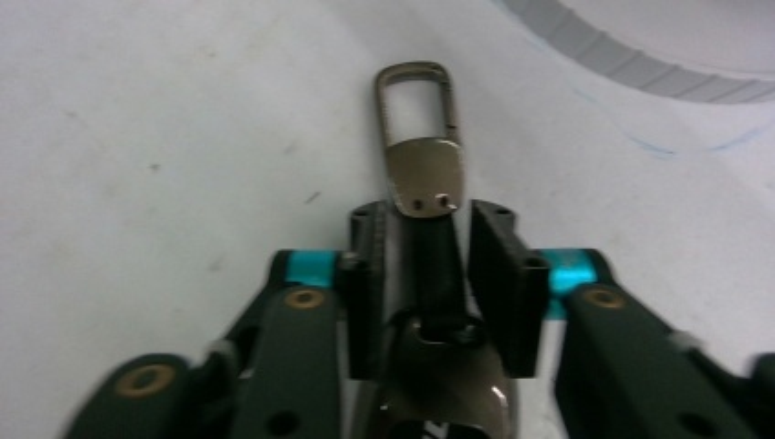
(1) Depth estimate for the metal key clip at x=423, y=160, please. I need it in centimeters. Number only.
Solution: 10.4
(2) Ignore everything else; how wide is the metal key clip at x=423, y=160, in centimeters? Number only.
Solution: 2.0
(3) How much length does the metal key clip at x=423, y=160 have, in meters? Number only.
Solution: 0.043
